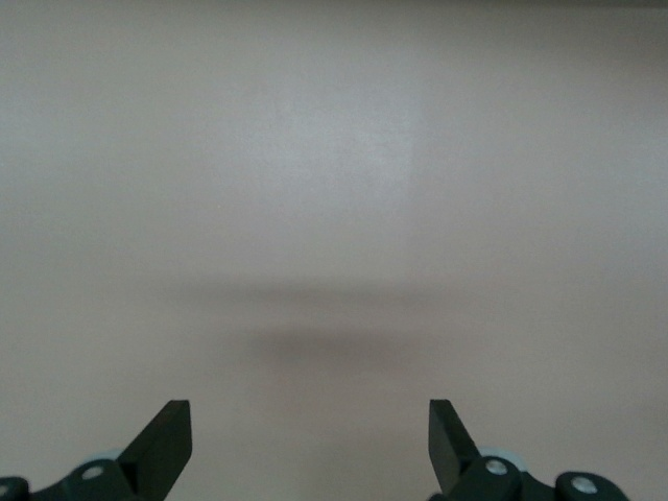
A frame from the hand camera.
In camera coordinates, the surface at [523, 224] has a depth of 59 cm.
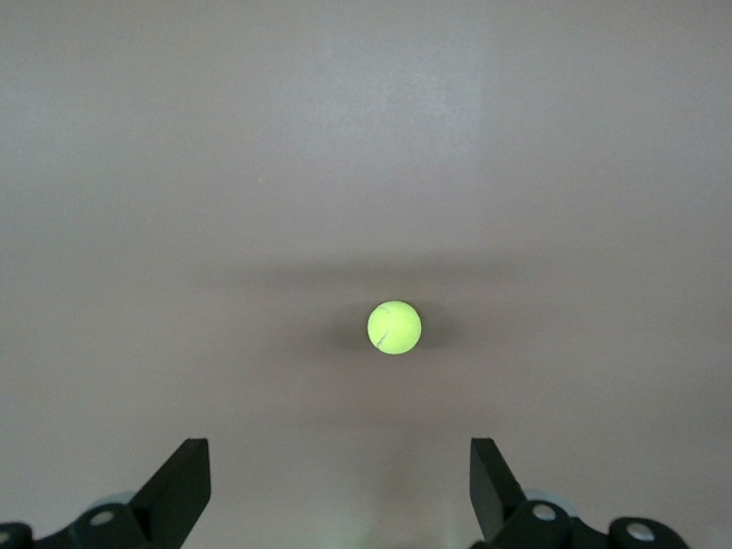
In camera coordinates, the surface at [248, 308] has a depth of 59 cm.
